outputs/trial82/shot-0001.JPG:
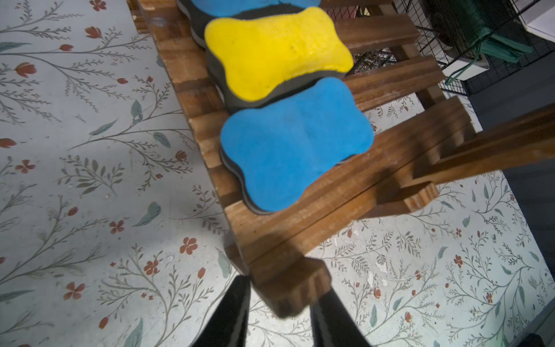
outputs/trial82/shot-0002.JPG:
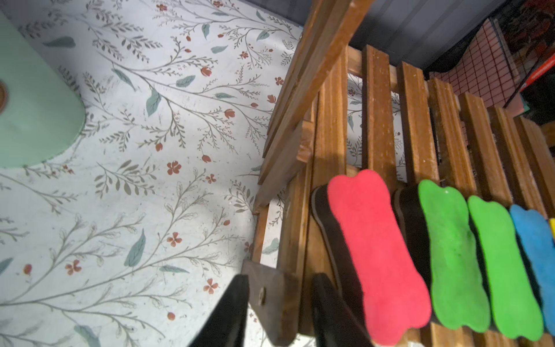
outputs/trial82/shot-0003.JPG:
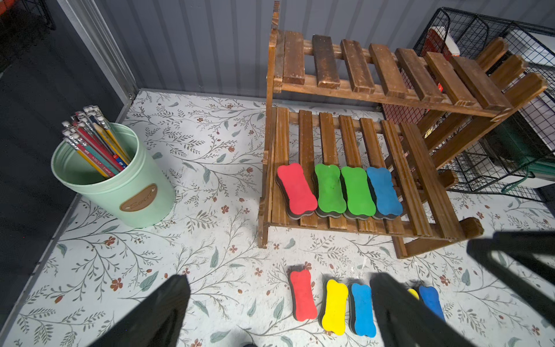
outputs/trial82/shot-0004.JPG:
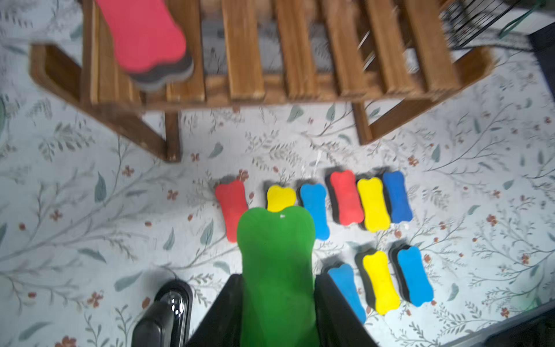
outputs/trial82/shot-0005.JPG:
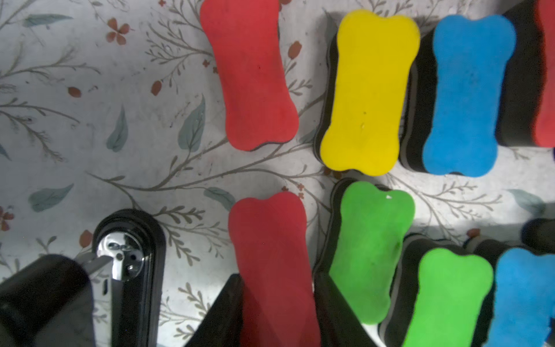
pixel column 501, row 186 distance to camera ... 11.6 cm
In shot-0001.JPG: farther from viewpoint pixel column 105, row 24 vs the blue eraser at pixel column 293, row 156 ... pixel column 105, row 24
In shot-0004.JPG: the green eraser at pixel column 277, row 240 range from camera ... 8.8 cm
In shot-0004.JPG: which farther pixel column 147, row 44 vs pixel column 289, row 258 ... pixel column 147, row 44
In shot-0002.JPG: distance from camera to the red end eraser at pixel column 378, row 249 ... 9.2 cm
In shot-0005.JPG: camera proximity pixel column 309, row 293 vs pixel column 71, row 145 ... pixel column 309, row 293
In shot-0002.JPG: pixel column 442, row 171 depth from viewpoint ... 16.1 cm
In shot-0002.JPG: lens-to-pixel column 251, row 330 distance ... 20.8 cm
